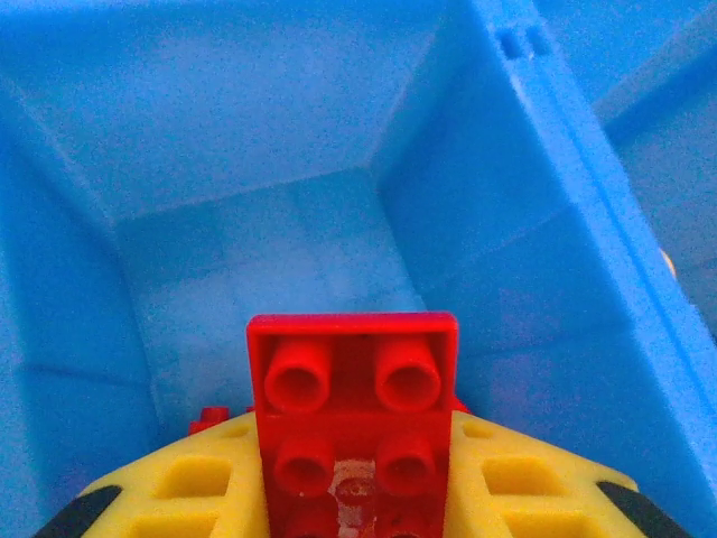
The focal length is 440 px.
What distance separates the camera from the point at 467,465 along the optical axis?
0.068 meters

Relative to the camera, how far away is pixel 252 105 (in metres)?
0.150

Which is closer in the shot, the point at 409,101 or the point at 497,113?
the point at 497,113

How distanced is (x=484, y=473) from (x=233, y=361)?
139 millimetres

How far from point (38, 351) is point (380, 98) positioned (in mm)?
136

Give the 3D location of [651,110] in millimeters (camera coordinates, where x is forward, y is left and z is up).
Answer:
(233, -160, 86)

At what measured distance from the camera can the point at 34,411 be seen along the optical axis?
8.1 centimetres

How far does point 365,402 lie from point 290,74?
0.113m

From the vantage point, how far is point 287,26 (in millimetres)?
124

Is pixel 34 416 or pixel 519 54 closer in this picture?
pixel 34 416

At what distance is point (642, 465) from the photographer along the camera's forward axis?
0.115 metres

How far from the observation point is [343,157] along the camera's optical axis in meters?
0.205

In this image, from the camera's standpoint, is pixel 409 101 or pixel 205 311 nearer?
pixel 409 101

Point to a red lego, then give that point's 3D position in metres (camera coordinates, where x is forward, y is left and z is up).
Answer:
(352, 387), at (0.071, 0.000, -0.019)

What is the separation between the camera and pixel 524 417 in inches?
6.12

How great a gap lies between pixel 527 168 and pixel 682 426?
0.249 feet

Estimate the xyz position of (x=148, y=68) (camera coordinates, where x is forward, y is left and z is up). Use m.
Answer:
(0.122, 0.057, 0.056)

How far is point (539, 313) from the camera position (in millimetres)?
137
